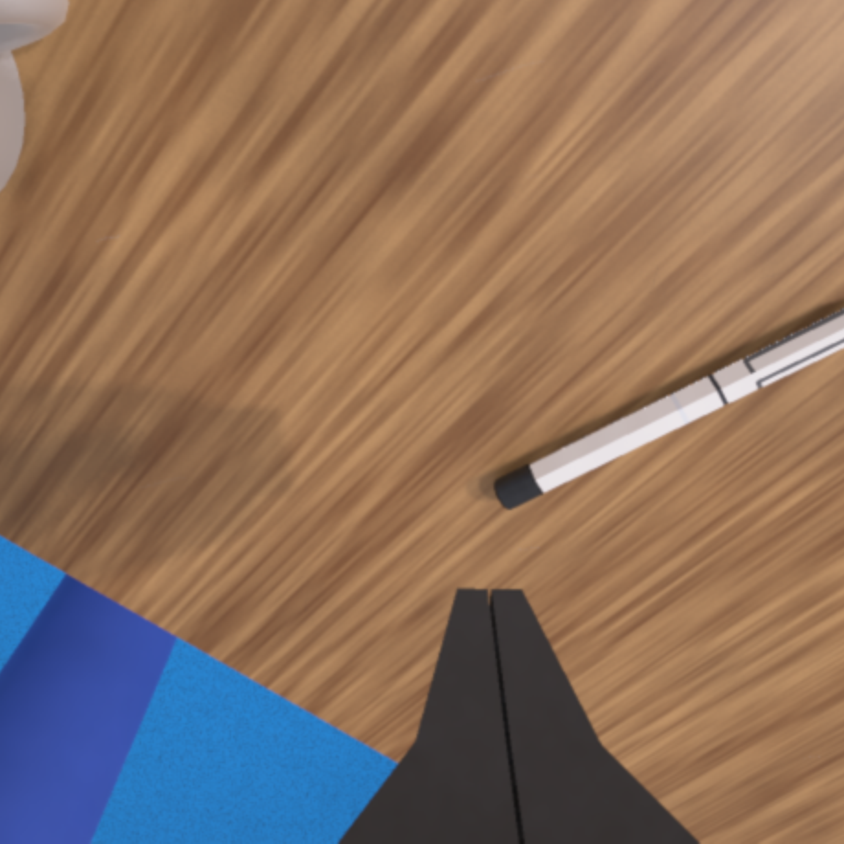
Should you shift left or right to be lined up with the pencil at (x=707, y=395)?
Right
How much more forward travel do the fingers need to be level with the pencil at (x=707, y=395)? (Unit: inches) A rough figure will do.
About 3in
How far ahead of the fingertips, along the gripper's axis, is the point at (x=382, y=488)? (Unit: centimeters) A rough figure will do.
About 9cm
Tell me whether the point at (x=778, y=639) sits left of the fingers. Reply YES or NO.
NO
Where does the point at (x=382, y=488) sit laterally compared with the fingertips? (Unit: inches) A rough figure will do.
1in left
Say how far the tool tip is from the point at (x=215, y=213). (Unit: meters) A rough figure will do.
About 0.12m
